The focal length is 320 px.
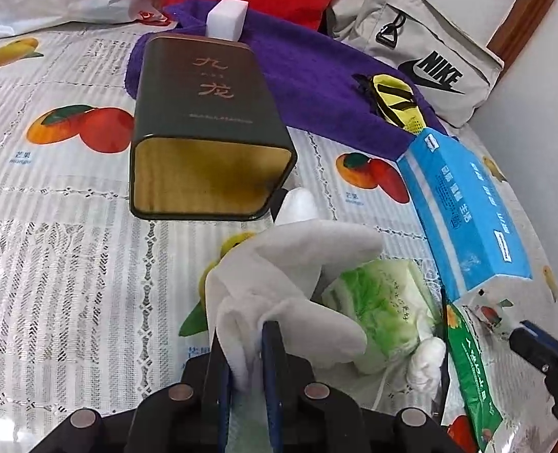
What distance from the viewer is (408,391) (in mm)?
153

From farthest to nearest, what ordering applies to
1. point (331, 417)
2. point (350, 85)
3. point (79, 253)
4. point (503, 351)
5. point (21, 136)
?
point (350, 85), point (503, 351), point (21, 136), point (79, 253), point (331, 417)

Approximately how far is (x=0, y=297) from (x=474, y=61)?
2.218ft

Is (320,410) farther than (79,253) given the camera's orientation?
No

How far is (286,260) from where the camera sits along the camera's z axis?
13.9cm

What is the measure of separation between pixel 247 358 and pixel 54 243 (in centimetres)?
12.1

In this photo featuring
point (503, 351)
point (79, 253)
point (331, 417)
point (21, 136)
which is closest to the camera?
point (331, 417)

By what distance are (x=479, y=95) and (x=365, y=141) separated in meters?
0.386

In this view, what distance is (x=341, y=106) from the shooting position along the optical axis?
26.1 cm

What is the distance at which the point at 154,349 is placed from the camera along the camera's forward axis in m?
0.129

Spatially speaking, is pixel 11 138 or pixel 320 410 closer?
pixel 320 410

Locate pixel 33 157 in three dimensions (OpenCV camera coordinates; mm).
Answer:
(-159, -50, 158)

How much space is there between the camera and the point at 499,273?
0.614 ft

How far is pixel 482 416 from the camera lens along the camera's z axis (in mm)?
168

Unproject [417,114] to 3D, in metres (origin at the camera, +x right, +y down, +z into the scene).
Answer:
(0.180, -0.146, 0.361)

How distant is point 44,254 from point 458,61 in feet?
1.965

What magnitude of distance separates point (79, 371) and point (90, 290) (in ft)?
0.135

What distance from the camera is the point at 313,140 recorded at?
273 millimetres

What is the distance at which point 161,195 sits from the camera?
0.512ft

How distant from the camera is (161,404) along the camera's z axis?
0.065m

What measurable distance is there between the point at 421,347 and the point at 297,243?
9.4 cm

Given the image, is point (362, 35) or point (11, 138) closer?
point (11, 138)

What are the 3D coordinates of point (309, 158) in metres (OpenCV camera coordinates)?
(0.026, -0.056, 0.255)
